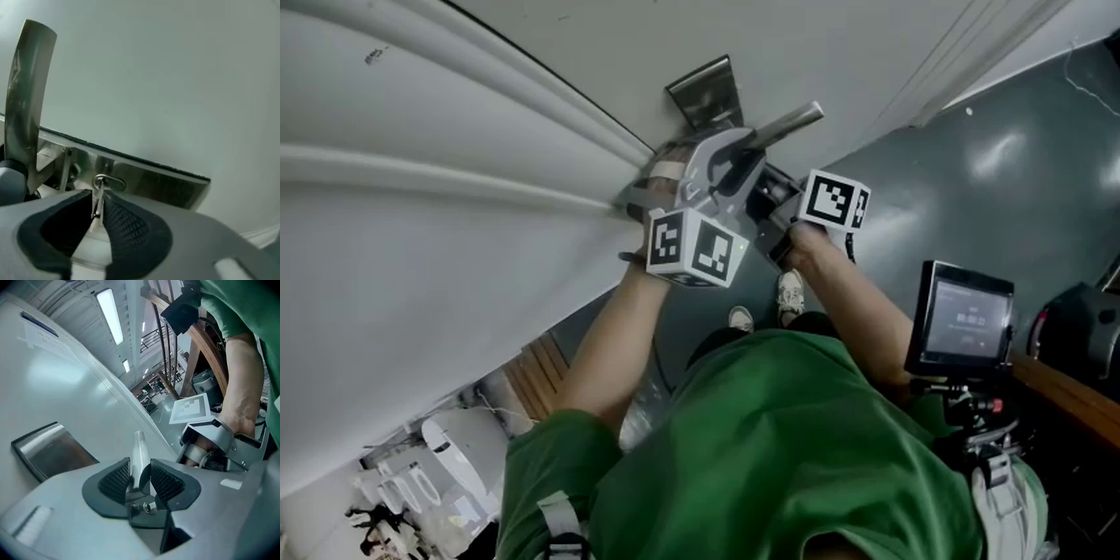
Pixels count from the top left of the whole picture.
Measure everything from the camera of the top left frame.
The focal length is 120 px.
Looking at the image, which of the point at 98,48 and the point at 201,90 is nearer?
the point at 98,48

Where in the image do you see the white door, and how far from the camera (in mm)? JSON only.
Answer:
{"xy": [181, 49], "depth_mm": 121}

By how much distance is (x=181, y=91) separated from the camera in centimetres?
13.3

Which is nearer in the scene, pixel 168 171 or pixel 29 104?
pixel 29 104

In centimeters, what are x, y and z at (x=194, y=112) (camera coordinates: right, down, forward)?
(6.5, -3.1, 14.2)

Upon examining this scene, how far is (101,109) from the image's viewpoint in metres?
0.122

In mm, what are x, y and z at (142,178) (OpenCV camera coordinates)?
(4, 46, 145)

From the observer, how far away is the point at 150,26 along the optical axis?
0.108m

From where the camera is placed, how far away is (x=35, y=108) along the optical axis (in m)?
0.069

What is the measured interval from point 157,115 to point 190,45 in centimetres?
9.5

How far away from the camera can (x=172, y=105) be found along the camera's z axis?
0.135 m

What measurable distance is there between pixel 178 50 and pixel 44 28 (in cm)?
13.6

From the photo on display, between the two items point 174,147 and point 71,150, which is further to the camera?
point 174,147

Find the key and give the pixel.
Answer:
(98, 206)

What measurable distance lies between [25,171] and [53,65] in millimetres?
120

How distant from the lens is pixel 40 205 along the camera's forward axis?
0.054 metres

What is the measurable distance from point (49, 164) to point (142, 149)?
10.9cm

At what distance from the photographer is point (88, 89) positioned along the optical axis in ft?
0.372

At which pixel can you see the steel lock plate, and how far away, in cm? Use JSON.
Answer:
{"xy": [159, 178], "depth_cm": 15.0}

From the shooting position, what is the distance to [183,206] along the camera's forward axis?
176 mm
